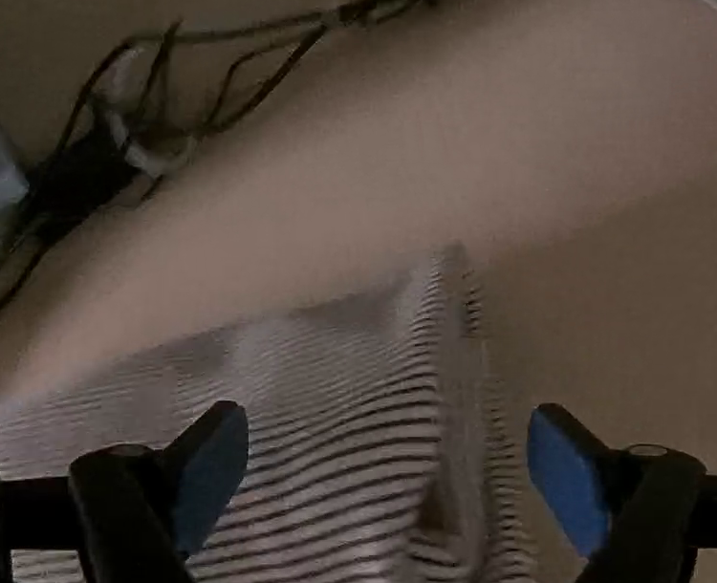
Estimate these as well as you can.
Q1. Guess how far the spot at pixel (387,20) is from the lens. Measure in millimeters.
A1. roughly 494 mm

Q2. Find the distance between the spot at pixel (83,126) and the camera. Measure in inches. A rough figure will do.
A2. roughly 21 in

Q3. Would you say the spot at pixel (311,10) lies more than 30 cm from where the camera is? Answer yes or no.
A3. yes

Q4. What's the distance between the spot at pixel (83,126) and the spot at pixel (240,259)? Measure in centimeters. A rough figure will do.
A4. roughly 24 cm

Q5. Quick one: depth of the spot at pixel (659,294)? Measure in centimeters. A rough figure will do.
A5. roughly 23 cm

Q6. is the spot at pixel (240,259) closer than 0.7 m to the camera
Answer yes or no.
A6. yes

